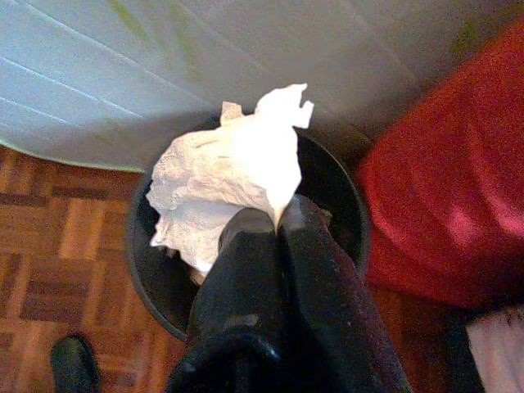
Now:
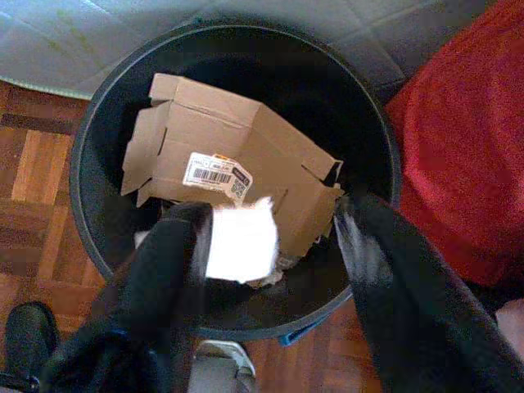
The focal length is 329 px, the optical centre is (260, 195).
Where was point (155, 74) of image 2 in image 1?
hidden
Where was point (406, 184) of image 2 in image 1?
[378, 232]
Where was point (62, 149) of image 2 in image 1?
[99, 213]
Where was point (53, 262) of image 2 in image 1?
[95, 310]
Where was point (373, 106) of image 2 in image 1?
[346, 177]
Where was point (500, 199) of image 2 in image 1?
[443, 243]
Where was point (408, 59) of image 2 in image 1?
[372, 134]
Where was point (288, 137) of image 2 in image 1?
hidden
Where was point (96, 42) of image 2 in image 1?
[132, 135]
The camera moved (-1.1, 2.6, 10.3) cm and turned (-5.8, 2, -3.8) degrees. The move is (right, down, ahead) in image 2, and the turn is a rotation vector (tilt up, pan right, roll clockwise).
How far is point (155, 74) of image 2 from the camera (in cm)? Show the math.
In image 1: hidden, so can't triangulate
Depth ≈ 33.2 cm
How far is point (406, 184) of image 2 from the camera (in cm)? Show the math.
In image 1: (378, 232)
Lens distortion: small
Corrected for the turn = (378, 232) rotated by (5.8, -2, 3.8) degrees = (363, 206)
Disparity in x = 363 - 406 = -43 px
Pixels from centre = 363 - 260 = 103 px
Depth = (focal length * move right - pixels from centre * move ahead) / disparity = (329 * (-1.1) - 103 * 10.3) / (-43) = (-361.9 - 1060.9) / (-43) = -1422.8 / (-43) = 33.1 cm
